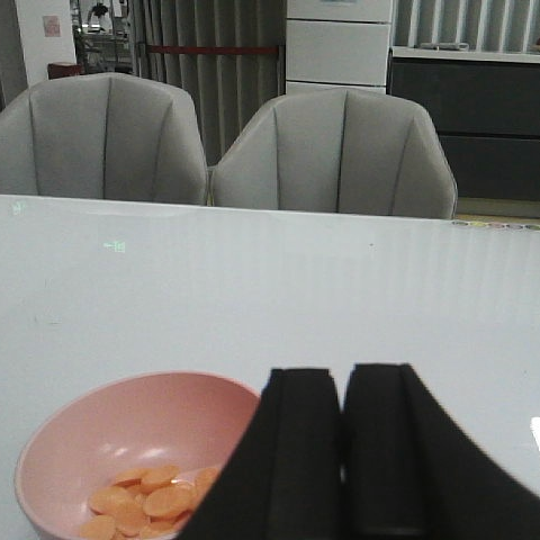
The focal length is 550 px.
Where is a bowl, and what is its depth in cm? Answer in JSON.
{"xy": [186, 419], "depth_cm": 36.3}
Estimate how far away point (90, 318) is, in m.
0.548
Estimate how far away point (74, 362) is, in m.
0.476
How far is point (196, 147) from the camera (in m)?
1.123
